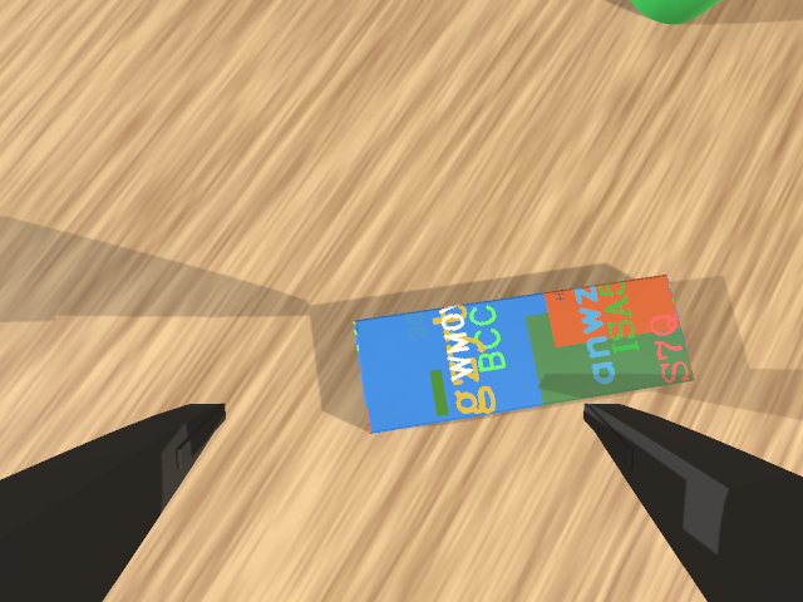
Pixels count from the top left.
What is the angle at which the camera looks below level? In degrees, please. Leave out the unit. 78
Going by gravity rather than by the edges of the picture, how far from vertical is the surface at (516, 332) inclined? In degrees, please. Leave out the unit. 90
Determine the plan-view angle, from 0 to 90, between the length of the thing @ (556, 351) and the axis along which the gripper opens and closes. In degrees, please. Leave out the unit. 9
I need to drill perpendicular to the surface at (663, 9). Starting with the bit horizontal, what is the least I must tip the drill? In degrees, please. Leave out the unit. 14
